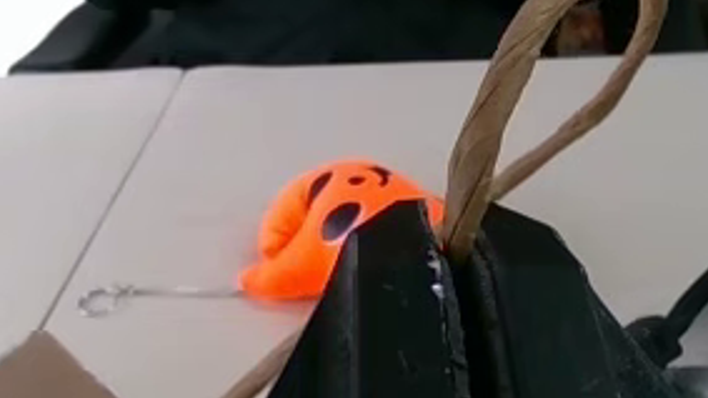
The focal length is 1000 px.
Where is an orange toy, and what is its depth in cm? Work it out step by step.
Pixel: (323, 206)
Opposite edges: (241, 278), (404, 180)
Size in pixels = √((404 − 241)² + (278 − 180)²) = 190 px
Real size ≈ 8.4 cm
Distance = focal length × real size / size in pixels = 1000 × 8.4 / 190 = 44.2 cm
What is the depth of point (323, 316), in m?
0.08
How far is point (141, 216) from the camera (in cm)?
51.4
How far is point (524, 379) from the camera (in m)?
0.07
